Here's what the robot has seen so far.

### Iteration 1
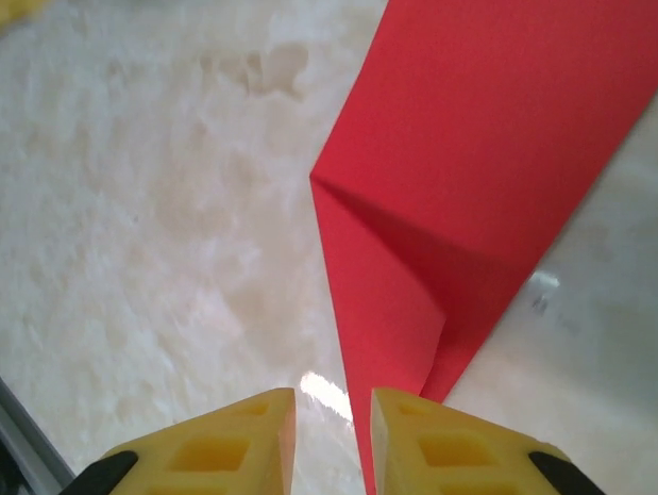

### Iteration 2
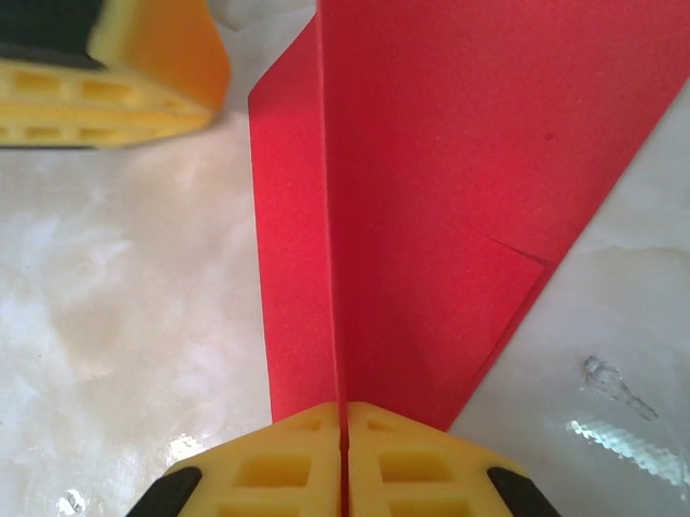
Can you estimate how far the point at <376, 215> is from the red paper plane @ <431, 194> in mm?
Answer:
Estimated: 14 millimeters.
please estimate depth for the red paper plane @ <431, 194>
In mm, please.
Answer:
It's 100 millimeters away.
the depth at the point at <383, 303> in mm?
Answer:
I'd estimate 99 millimeters.
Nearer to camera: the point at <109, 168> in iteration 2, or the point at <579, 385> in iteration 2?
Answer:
The point at <579, 385> in iteration 2 is the nearer one.
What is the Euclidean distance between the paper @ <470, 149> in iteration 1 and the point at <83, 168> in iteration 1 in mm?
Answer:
They're about 264 millimeters apart.
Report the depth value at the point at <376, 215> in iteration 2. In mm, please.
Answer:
It's roughly 103 millimeters from the lens.
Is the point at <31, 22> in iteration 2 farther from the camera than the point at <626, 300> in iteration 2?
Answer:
No
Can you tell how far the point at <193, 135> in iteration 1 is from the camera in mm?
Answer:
It's 231 millimeters away.
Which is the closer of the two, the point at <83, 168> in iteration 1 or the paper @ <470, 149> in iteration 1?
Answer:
The paper @ <470, 149> in iteration 1, I think.
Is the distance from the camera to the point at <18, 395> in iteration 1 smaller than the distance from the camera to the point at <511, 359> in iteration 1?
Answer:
No
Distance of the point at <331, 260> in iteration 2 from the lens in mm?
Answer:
It's about 104 millimeters away.
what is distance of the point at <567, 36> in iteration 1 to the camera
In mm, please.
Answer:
About 135 millimeters from the camera.
